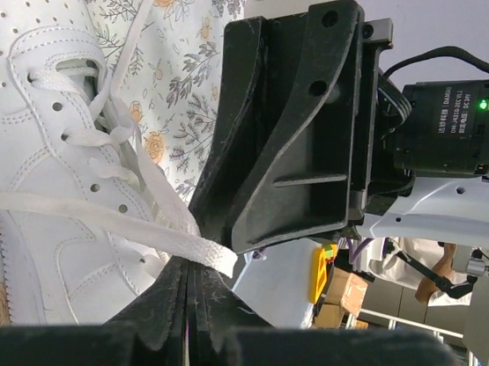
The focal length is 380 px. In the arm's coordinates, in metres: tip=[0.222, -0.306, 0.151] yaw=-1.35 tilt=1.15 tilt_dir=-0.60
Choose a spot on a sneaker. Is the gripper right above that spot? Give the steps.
Sneaker: pixel (11, 83)
Spot straight below the gripper: (108, 244)
Offset right in the image ≈ -0.021 m
Offset up in the image ≈ 0.070 m
Image right, in the arm's axes = (cos(yaw), sin(yaw)) = (cos(-1.35), sin(-1.35)) = (0.219, -0.976)
Image up, in the arm's axes = (-sin(yaw), cos(yaw)) = (0.976, 0.219)
Move = offset right × image right + offset up × image up = -0.021 × (0.219, -0.976) + 0.070 × (0.976, 0.219) = (0.064, 0.036) m
Goal = tip + move = (0.222, -0.306) + (0.064, 0.036) = (0.286, -0.270) m
Distance to move = √(0.064² + 0.036²) = 0.073 m
Lined up (within 0.02 m)? 0.073 ≥ 0.02, so no
